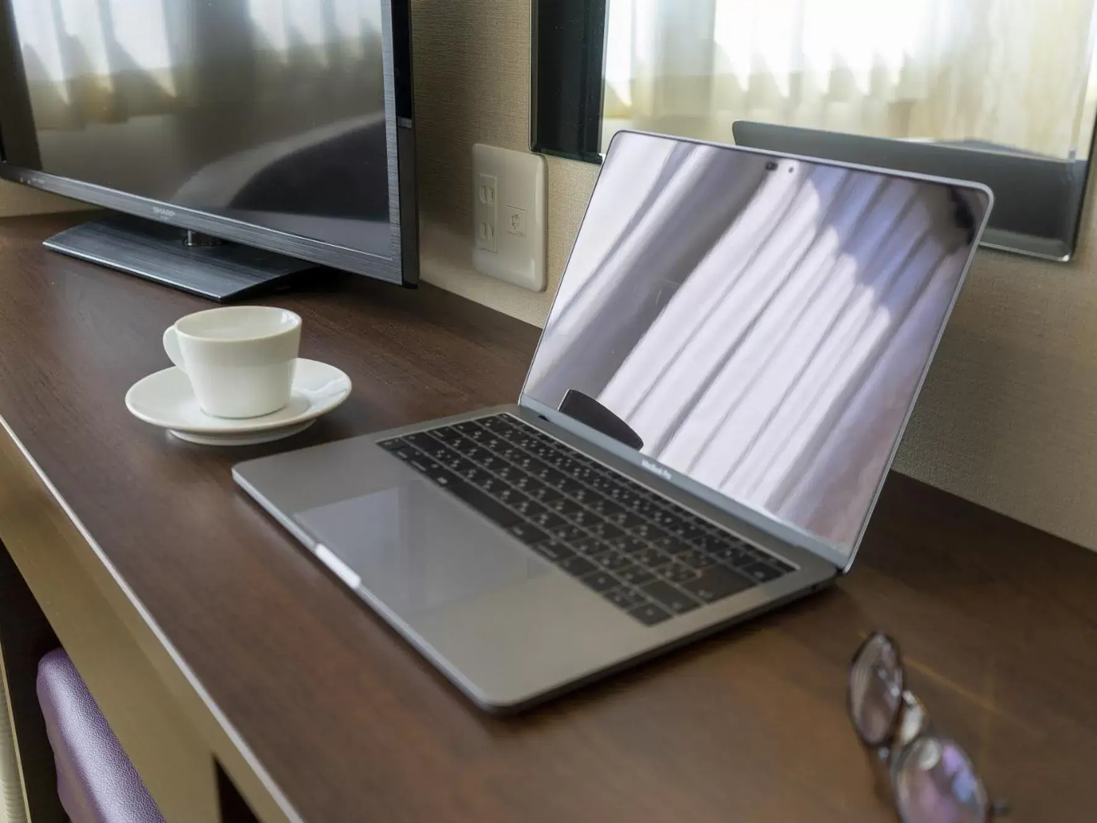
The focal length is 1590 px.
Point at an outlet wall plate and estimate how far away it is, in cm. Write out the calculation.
Position in the image: (509, 215)
Edges: (501, 148), (517, 284)
Size in the image = √((517 − 501)² + (284 − 148)²) = 137 px
Actual size ≈ 10.4 cm
Depth = focal length × actual size / size in the image = 1590 × 10.4 / 137 = 120.7 cm
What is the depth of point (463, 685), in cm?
70.4
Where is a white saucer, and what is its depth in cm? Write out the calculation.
Position in the image: (210, 430)
Edges: (131, 413), (348, 395)
Size in the image = √((348 − 131)² + (413 − 395)²) = 218 px
Actual size ≈ 13.0 cm
Depth = focal length × actual size / size in the image = 1590 × 13.0 / 218 = 94.8 cm
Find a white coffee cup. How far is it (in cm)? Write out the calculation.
Position in the image: (237, 358)
Edges: (163, 347), (295, 365)
Size in the image = √((295 − 163)² + (365 − 347)²) = 133 px
Actual size ≈ 7.7 cm
Depth = focal length × actual size / size in the image = 1590 × 7.7 / 133 = 92.1 cm
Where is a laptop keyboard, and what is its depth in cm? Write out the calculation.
Position in the image: (589, 516)
Edges: (385, 440), (767, 581)
Size in the image = √((767 − 385)² + (581 − 440)²) = 407 px
Actual size ≈ 21.2 cm
Depth = focal length × actual size / size in the image = 1590 × 21.2 / 407 = 82.8 cm
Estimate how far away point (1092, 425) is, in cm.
84.0
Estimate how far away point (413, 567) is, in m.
0.781
